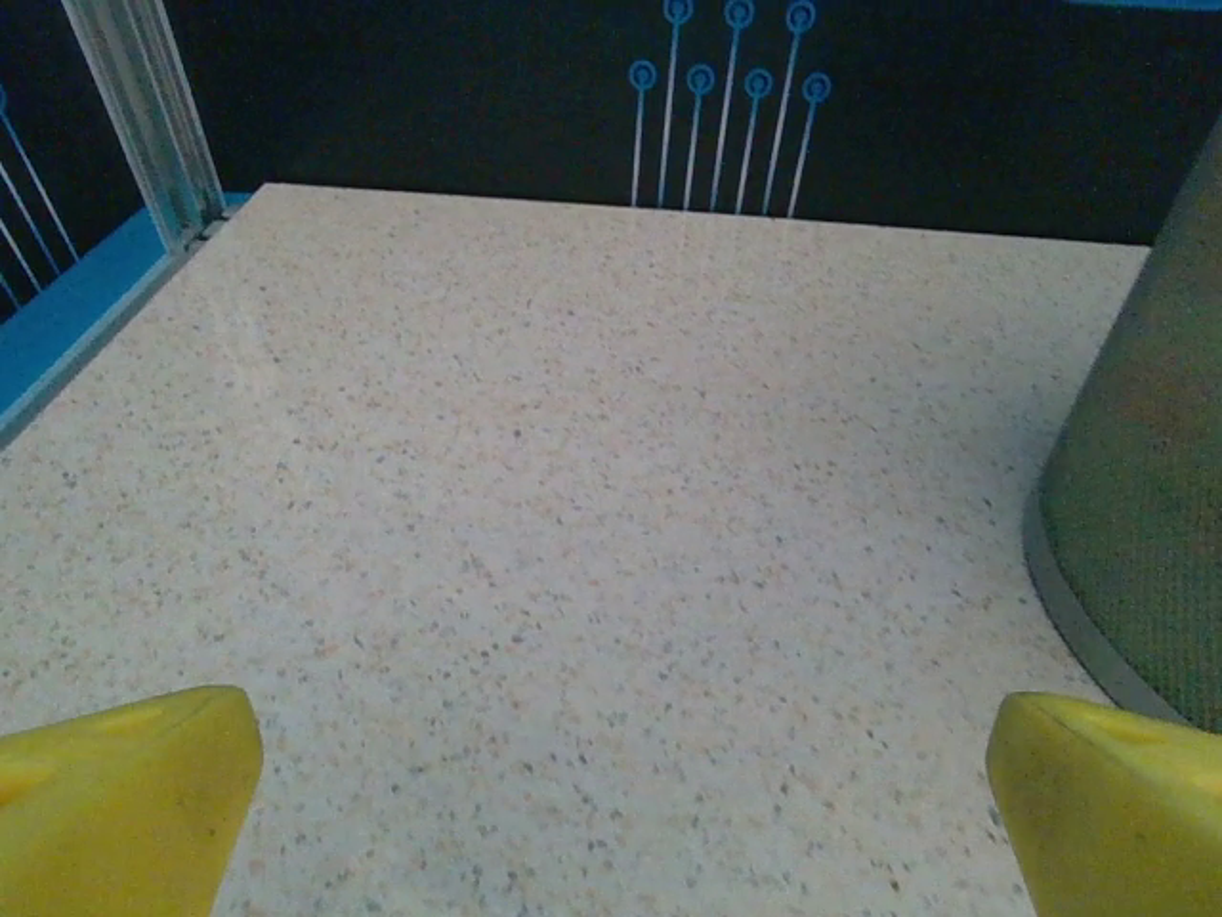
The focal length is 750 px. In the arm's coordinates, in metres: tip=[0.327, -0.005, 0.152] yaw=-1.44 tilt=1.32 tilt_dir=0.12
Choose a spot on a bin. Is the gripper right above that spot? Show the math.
Bin: at (1146, 440)
Spot straight below the gripper: below the picture
Offset right in the picture ≈ 0.170 m
Offset up in the picture ≈ 0.135 m
Picture right, in the arm's axes = (cos(yaw), sin(yaw)) = (cos(-1.44), sin(-1.44)) = (0.130, -0.991)
Picture up, in the arm's axes = (-sin(yaw), cos(yaw)) = (0.991, 0.130)
Move = offset right × picture right + offset up × picture up = 0.170 × (0.130, -0.991) + 0.135 × (0.991, 0.130) = (0.156, -0.151) m
Target = tip + move = (0.327, -0.005) + (0.156, -0.151) = (0.483, -0.156) m
Length of the move = √(0.156² + (-0.151)²) = 0.217 m
Lined up (within 0.02 m)? 0.217 ≥ 0.02, so no
